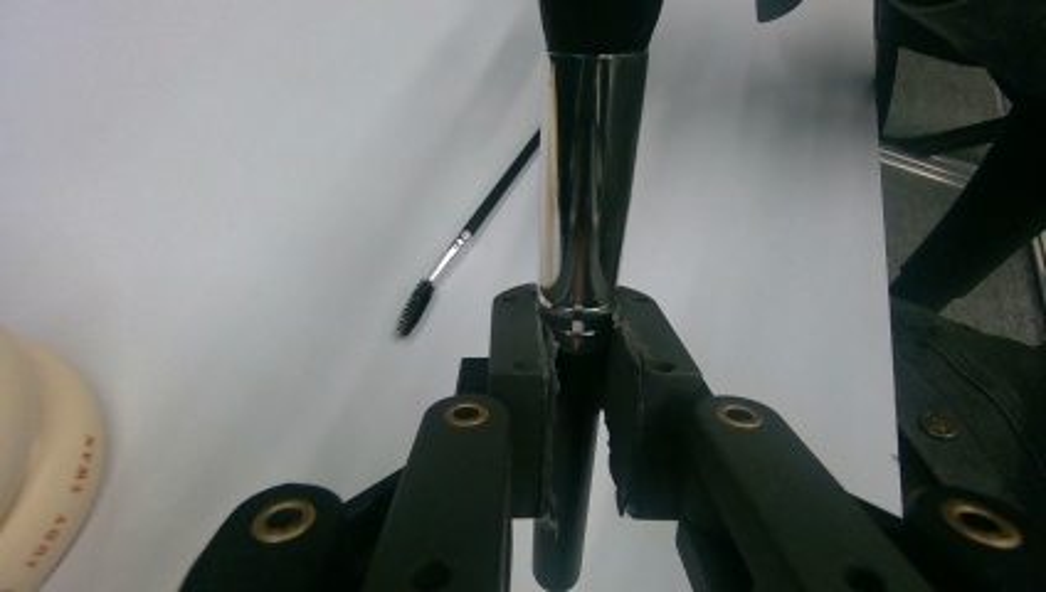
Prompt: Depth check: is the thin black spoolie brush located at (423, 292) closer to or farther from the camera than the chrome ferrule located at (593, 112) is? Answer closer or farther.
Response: Farther

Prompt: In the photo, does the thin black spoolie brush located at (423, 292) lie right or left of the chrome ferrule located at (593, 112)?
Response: Left

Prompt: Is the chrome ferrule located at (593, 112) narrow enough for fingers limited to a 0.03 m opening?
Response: Yes

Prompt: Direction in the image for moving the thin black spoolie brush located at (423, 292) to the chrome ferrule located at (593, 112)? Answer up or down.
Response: Up

